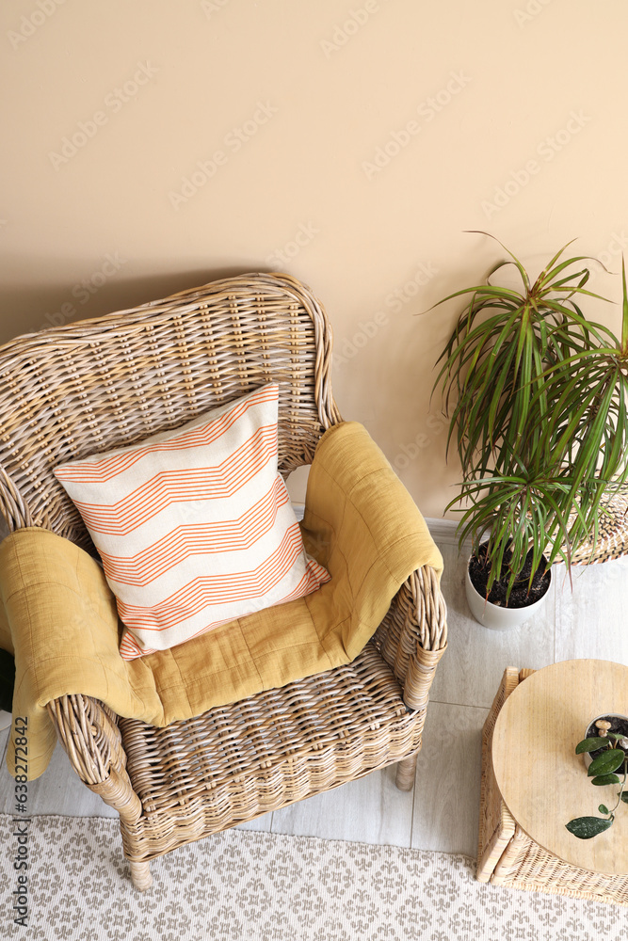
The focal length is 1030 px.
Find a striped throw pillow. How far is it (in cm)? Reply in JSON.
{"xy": [194, 525], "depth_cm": 192.0}
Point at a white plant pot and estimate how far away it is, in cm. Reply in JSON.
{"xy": [497, 611], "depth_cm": 237.4}
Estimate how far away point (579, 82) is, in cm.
170.5
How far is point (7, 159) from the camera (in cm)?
186.3
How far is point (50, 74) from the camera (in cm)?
175.2
